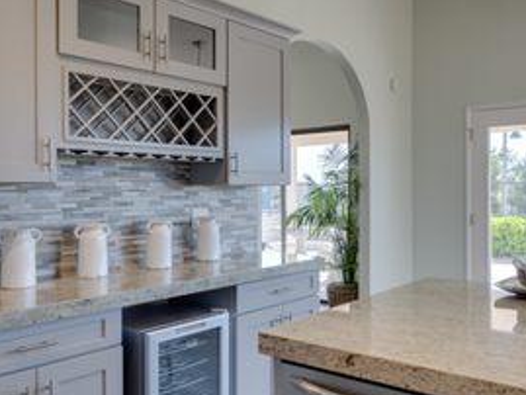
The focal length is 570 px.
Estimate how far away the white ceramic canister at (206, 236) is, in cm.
319.1
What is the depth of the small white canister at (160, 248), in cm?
292.0
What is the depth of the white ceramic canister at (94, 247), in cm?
261.3
